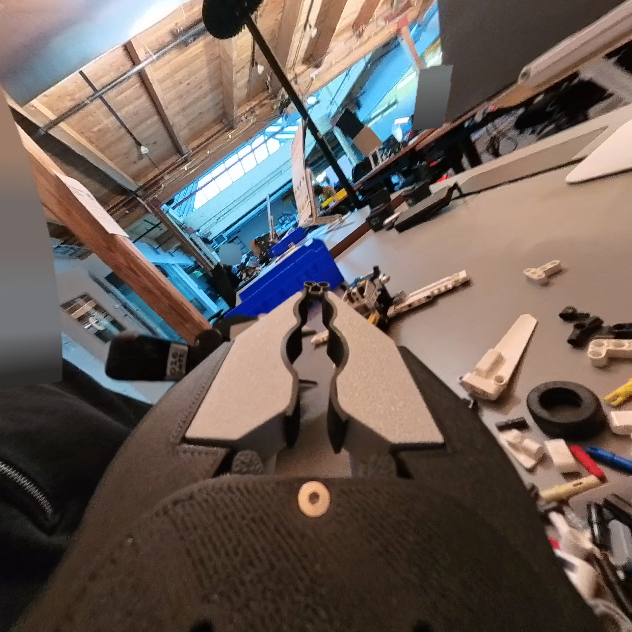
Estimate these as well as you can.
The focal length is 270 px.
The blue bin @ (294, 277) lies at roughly 0.581 m from the camera.
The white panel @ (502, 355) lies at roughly 0.198 m from the camera.
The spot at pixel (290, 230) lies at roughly 2.083 m from the camera.
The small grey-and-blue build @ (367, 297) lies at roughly 0.315 m from the camera.
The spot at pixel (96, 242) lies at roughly 1.651 m from the camera.
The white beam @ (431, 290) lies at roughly 0.321 m from the camera.
